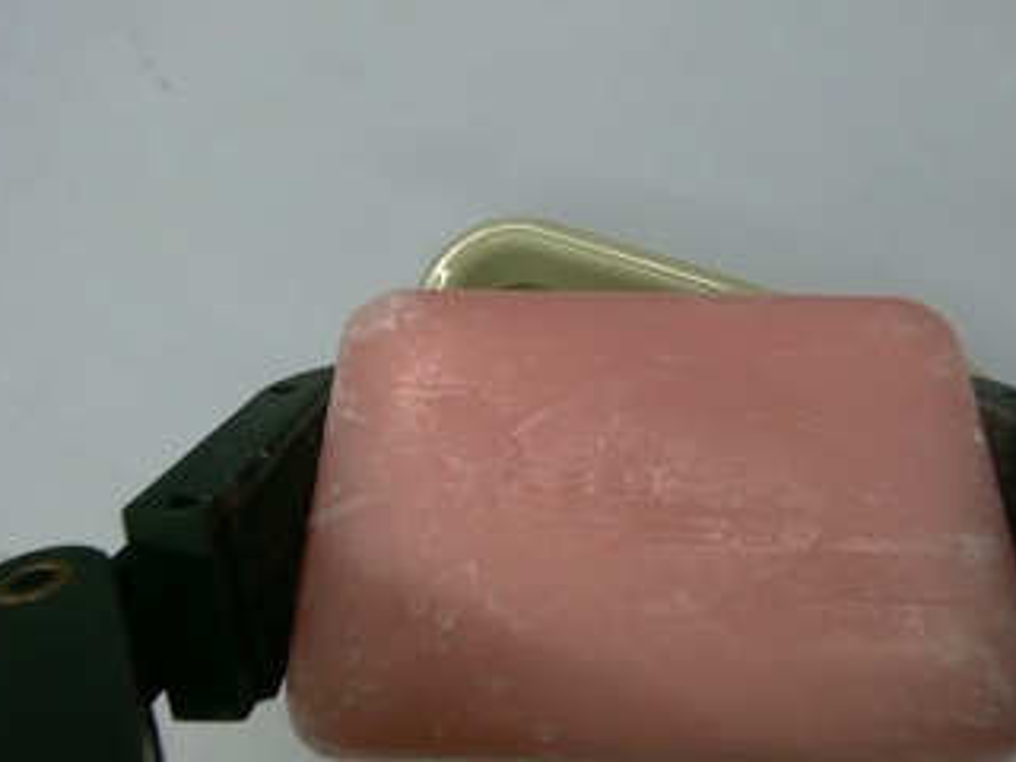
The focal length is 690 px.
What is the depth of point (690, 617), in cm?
6.4
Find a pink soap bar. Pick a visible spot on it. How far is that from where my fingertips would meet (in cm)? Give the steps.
Where the fingertips would meet: pixel (634, 420), depth: about 11.2 cm
Pink soap bar: pixel (661, 554), depth: about 6.7 cm
Forward = object depth - fingertip depth = 6.7 - 11.2 = -4.5 cm
Right of the fingertips: about -0.1 cm
Down from the fingertips: about 1.0 cm
Straight-line distance = sqrt(forward^2 + right^2 + down^2) = sqrt((-4.5)^2 + (-0.1)^2 + 1.0^2) = 4.6 cm
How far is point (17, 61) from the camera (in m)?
0.245
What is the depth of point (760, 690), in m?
0.062
